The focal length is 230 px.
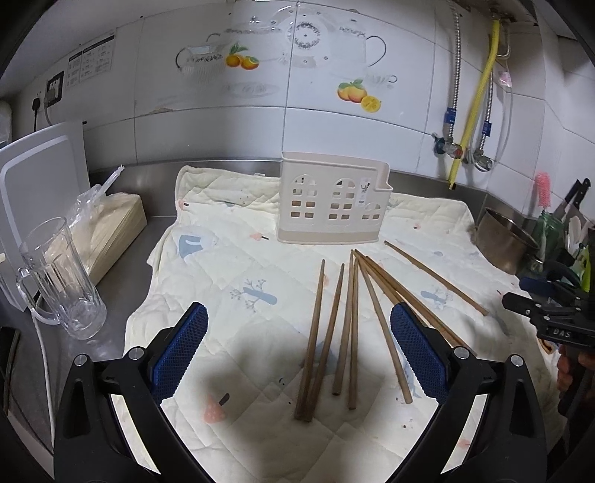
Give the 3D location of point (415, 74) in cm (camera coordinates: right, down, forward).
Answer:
(26.0, -37.3, 36.5)

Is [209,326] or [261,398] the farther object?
[209,326]

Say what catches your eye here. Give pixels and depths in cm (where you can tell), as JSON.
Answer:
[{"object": "cream quilted cloth", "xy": [238, 268], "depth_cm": 31.6}, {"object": "white board", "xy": [37, 175]}, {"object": "cream utensil holder", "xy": [333, 199], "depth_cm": 35.2}, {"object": "glass mug", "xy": [61, 279]}]

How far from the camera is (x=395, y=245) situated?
415mm

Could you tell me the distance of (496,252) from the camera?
0.369 metres

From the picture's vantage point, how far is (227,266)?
1.032 ft

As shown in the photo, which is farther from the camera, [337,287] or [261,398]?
[337,287]

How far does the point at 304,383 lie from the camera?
0.599 ft

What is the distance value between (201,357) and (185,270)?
0.141 meters

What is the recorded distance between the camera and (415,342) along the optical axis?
0.261 ft

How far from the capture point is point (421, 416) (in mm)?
146

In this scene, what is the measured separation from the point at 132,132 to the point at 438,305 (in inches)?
25.90

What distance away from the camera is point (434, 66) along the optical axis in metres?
0.351

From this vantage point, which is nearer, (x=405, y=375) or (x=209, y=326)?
(x=405, y=375)

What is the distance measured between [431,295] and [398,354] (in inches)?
5.22

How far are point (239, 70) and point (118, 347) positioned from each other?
1.587ft

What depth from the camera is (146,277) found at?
0.932 feet

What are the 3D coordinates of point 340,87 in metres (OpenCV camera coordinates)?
(0.081, -0.306, 0.380)
